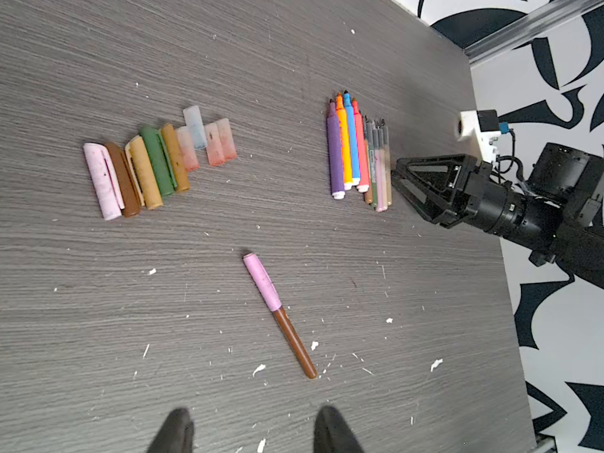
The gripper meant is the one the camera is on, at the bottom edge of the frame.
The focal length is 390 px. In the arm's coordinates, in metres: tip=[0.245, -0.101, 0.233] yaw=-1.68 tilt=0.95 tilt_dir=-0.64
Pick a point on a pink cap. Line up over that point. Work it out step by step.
Pink cap: pixel (254, 264)
Where the gripper would land: (55, 376)
Gap right in the image ≈ 0.161 m
Gap up in the image ≈ 0.088 m
Image right, in the arm's axes = (cos(yaw), sin(yaw)) = (cos(-1.68), sin(-1.68)) = (-0.109, -0.994)
Image up, in the arm's axes = (-sin(yaw), cos(yaw)) = (0.994, -0.109)
Move = gap right × image right + gap up × image up = 0.161 × (-0.109, -0.994) + 0.088 × (0.994, -0.109) = (0.070, -0.170) m
Goal = tip + move = (0.245, -0.101) + (0.070, -0.170) = (0.315, -0.271) m
Length of the move = √(0.070² + (-0.170)²) = 0.184 m
Lined up already (within 0.02 m)? 0.184 ≥ 0.02, so no
